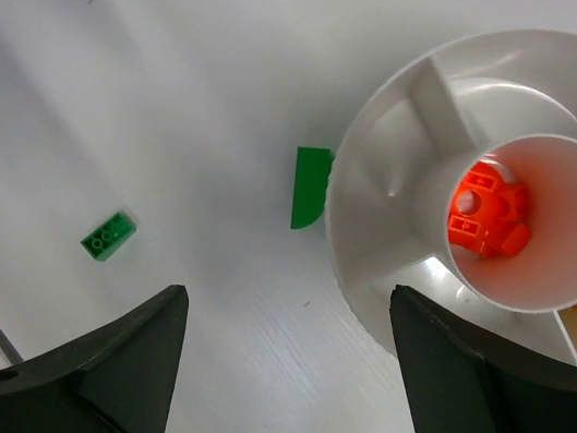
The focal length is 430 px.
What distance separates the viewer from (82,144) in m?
0.295

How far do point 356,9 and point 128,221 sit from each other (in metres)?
0.198

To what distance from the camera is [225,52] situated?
27.4cm

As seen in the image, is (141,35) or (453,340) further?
(141,35)

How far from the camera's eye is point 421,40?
0.837 feet

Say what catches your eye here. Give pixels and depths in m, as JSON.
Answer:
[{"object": "dish", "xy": [359, 257], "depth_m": 0.190}]

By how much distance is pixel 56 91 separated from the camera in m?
0.295

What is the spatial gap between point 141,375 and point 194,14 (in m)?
0.242

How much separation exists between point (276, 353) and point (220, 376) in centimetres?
4.3

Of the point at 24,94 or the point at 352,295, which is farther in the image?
the point at 24,94

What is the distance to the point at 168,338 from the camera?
12.3cm

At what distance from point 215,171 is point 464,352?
0.221 metres

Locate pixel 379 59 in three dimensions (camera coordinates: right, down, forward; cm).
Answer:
(5.5, -9.5, 26.0)

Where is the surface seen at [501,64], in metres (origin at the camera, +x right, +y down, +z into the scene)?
(0.091, -0.065, 0.183)

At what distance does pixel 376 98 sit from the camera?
0.572 feet

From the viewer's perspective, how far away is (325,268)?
276 mm

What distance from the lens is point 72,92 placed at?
0.293 meters

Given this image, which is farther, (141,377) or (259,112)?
(259,112)
